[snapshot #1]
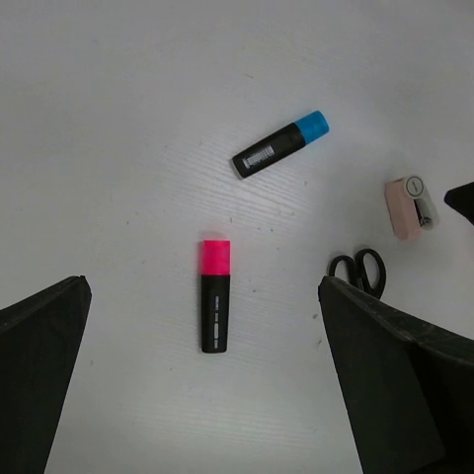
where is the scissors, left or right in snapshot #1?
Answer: Right
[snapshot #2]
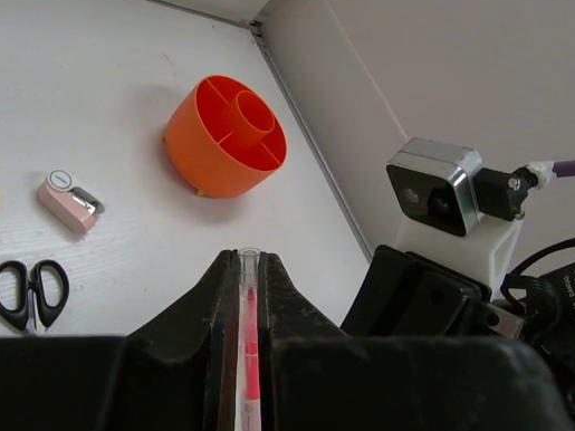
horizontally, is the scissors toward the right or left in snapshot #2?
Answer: Left
